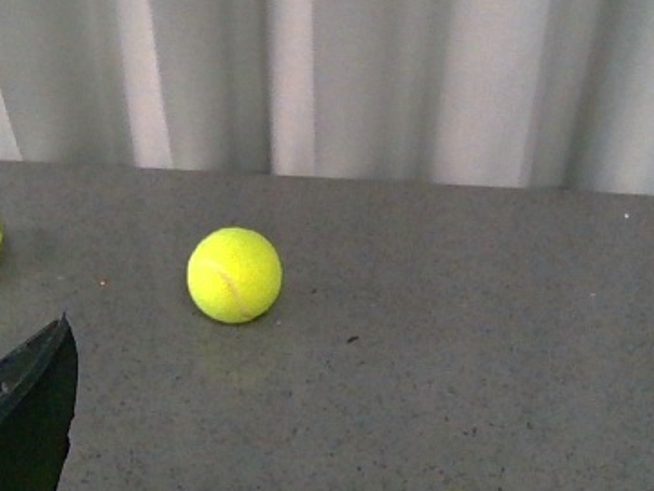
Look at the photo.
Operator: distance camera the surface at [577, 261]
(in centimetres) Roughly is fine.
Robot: 61 centimetres or so.
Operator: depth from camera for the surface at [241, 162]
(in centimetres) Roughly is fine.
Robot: It's about 75 centimetres away.
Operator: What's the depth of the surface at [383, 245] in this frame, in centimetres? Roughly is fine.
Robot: That's 62 centimetres.
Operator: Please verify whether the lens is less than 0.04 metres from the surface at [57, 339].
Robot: No.
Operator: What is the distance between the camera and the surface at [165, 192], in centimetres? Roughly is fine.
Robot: Roughly 68 centimetres from the viewpoint.
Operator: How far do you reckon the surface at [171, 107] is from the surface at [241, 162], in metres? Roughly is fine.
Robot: roughly 0.10 metres
